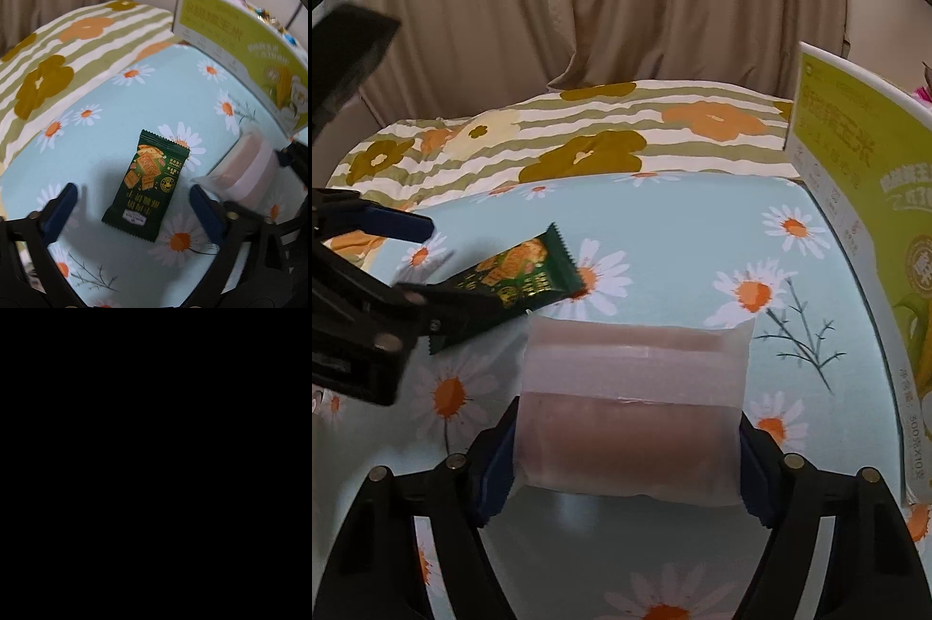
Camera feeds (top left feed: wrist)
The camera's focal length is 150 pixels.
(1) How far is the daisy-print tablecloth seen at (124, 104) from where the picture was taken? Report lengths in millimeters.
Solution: 170 mm or so.
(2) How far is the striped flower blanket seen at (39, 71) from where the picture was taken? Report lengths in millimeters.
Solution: 444 mm or so.
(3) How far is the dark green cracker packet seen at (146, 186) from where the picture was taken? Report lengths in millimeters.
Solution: 129 mm or so.
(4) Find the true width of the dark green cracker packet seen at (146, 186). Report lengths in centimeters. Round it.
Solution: Close to 5 cm.
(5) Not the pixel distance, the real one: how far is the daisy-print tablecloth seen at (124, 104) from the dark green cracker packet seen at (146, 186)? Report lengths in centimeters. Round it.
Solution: Approximately 10 cm.
